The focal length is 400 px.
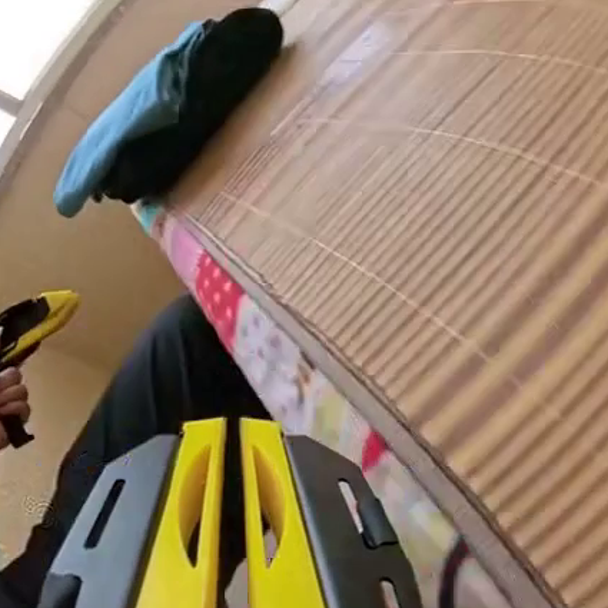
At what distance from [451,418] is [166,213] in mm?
501

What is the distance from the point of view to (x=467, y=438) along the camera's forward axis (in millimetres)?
147

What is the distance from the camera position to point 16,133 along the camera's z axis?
1151 millimetres

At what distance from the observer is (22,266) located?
4.234 feet

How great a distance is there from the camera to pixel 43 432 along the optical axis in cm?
108.5

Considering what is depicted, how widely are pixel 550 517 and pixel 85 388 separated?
66.00 inches

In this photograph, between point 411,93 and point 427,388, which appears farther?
point 411,93

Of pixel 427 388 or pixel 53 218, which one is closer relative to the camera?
pixel 427 388

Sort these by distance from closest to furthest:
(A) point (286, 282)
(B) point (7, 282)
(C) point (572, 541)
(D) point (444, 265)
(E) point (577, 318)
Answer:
(C) point (572, 541), (E) point (577, 318), (D) point (444, 265), (A) point (286, 282), (B) point (7, 282)

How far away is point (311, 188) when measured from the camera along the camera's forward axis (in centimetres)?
32.1

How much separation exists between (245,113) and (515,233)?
0.46 metres

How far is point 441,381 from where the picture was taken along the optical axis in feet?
0.56

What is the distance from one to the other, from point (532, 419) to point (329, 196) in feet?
0.69

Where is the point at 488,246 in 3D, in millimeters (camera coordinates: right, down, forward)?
(88, -31, 191)

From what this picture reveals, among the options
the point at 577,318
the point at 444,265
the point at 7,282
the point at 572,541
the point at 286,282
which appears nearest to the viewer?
the point at 572,541

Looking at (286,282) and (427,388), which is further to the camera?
(286,282)

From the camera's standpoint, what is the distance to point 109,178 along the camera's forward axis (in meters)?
0.59

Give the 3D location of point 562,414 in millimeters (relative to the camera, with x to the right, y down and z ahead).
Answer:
(95, 32, 129)

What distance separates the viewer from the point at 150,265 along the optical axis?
5.042ft

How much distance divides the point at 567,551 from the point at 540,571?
0.01m

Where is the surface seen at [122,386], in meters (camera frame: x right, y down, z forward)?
(-0.193, 0.081, 0.395)

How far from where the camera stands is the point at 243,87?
58.5 centimetres

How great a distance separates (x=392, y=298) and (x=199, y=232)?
277 mm
